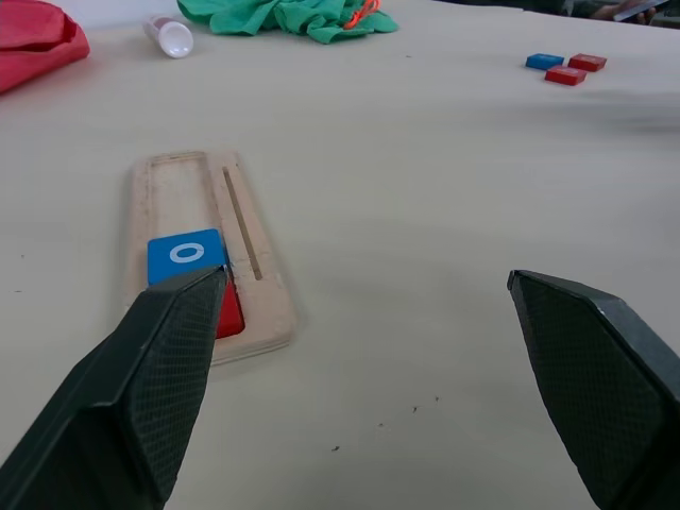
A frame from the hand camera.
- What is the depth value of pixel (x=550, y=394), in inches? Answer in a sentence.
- In camera coordinates, pixel (x=550, y=394) has a depth of 3.2 in.
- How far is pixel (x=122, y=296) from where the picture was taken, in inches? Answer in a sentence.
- Seen from the camera, pixel (x=122, y=296) lies at a depth of 7.0 in.
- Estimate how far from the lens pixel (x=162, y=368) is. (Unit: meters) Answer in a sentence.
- Relative to the camera, pixel (x=162, y=368) sits at a depth of 0.066 m.
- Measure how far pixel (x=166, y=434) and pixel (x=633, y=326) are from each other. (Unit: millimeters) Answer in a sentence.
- The vector from pixel (x=166, y=434) to pixel (x=633, y=326) has a length of 79 mm.
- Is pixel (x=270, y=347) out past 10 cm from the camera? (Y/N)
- Y
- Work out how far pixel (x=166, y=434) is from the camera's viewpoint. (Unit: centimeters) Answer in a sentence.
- From the lens, pixel (x=166, y=434) is about 6.7 cm away.
